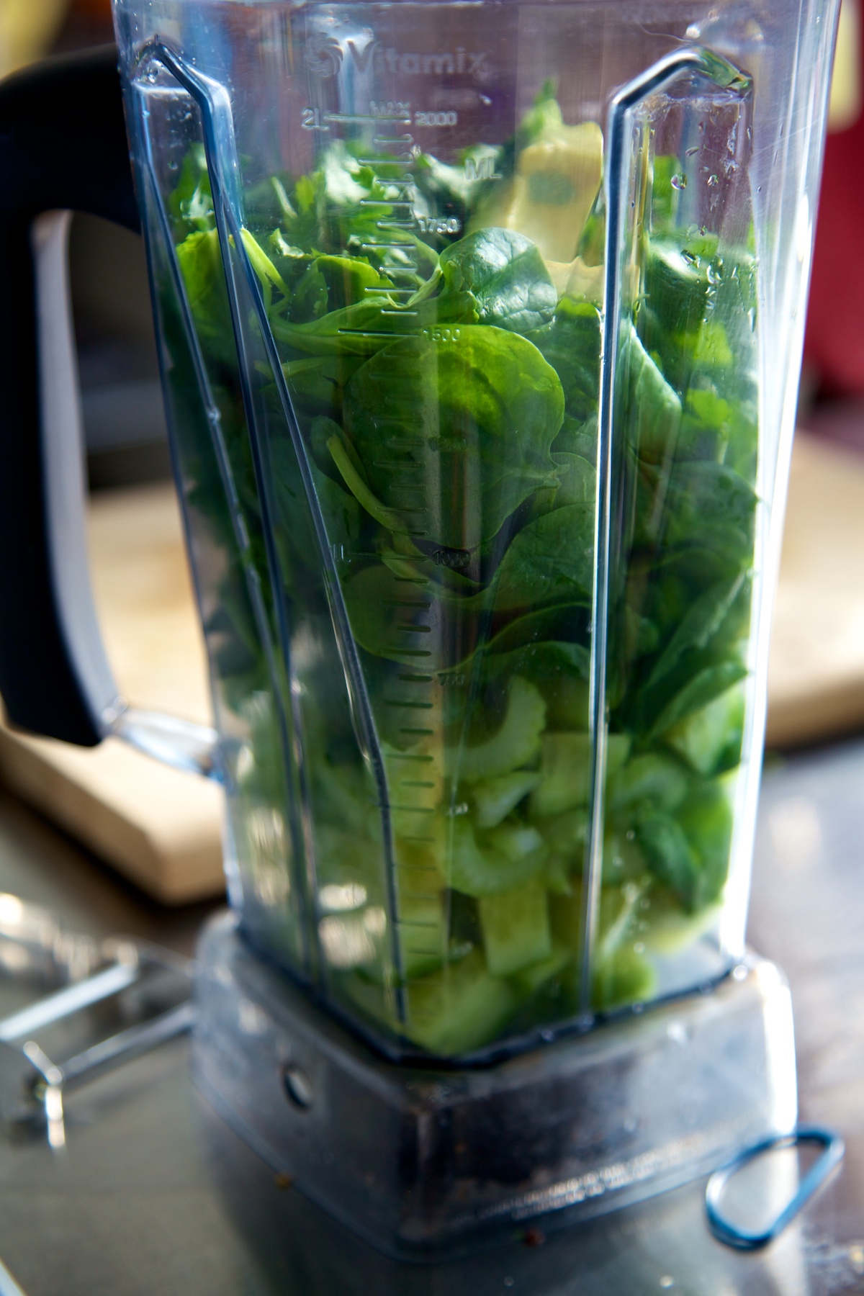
the chopped celery piece located at [459, 1007] how wide
1.8 centimeters
How far does the camera sit from the chopped celery piece located at [459, 1007]?
40.2 centimeters
